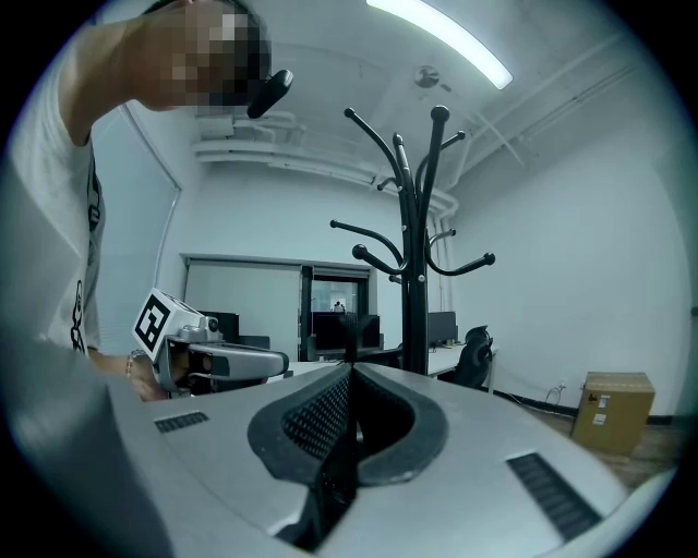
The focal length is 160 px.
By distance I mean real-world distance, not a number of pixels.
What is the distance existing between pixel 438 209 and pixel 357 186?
1.399 m

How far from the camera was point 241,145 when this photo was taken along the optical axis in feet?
4.194

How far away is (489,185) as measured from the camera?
1.787 metres

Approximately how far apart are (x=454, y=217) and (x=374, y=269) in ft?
5.765

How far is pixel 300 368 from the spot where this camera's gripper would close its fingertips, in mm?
1410

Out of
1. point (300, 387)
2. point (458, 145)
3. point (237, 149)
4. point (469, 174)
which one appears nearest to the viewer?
point (300, 387)

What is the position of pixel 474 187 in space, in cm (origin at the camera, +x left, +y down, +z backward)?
(-191.2, -142.9, -201.4)

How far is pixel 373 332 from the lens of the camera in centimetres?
161.7

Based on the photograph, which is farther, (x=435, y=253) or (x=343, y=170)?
(x=435, y=253)

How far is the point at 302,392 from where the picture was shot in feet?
0.216

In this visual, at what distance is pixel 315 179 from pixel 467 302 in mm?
2783

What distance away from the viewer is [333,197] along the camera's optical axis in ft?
6.523

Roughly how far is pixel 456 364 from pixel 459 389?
1.735 metres

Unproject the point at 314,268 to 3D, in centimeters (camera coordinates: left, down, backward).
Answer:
(44.1, -13.1, -191.6)

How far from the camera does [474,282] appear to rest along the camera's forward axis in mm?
2080

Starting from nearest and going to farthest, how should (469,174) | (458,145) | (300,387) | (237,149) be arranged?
1. (300,387)
2. (237,149)
3. (458,145)
4. (469,174)

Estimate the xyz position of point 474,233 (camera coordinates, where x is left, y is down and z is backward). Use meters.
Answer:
(-1.837, -0.688, -2.081)

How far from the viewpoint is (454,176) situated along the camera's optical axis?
78.52 inches

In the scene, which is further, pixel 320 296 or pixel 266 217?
pixel 320 296

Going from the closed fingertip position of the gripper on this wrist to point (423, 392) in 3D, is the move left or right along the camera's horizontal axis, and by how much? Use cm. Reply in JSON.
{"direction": "right", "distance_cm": 3.9}

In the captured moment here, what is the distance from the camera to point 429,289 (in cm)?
228.6

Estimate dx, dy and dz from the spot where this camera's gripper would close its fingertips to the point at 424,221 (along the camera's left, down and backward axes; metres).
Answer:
(-0.128, -0.149, -0.145)

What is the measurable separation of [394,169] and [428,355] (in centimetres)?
38.9

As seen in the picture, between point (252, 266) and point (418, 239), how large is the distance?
1826 millimetres

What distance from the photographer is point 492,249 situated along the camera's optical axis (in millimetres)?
1827

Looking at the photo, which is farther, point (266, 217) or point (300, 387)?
point (266, 217)

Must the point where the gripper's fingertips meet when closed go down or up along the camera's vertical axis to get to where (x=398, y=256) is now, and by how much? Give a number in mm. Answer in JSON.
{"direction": "up", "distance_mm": 99}
